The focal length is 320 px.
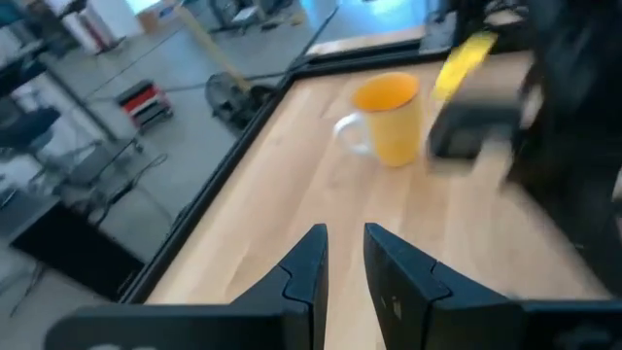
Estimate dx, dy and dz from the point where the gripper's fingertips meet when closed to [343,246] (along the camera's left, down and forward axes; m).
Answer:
(-0.025, 0.060, 0.260)

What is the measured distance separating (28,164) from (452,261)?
149.85 inches

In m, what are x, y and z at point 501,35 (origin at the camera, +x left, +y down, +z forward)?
(-0.334, -0.254, 0.552)

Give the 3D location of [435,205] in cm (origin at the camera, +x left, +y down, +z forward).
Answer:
(-14.3, 3.2, 36.7)

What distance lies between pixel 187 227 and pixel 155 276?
0.257 ft

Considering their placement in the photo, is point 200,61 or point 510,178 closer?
point 510,178

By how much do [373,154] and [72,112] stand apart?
3.613 m

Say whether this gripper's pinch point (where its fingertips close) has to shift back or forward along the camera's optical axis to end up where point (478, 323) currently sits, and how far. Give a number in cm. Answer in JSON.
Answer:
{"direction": "back", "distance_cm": 6.6}

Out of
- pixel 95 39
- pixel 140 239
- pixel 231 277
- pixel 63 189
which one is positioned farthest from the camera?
pixel 95 39

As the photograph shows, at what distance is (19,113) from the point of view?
274.1 cm

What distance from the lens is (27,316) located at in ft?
5.928

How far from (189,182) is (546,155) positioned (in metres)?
2.339

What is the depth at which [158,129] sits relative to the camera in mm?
3091

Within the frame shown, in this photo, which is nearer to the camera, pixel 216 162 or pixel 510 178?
pixel 510 178

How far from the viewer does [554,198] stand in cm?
16.2

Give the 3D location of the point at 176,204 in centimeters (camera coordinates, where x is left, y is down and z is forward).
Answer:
(92.8, 17.6, 211.9)

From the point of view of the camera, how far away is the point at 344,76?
665mm

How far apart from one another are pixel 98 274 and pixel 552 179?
1852 mm

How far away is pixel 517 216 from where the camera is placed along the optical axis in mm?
325

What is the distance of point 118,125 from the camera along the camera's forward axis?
343.5cm

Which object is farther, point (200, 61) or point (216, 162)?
point (200, 61)

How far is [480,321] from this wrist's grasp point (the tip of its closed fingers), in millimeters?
67

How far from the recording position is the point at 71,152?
299.4 cm

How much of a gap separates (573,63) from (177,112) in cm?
350.7

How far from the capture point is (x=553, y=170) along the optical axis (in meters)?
0.155

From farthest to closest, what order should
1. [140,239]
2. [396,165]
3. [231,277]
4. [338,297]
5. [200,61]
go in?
[200,61] > [140,239] > [396,165] > [231,277] > [338,297]

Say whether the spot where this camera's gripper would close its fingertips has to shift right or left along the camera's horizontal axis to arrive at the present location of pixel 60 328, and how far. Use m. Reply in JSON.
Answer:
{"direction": "left", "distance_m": 0.039}
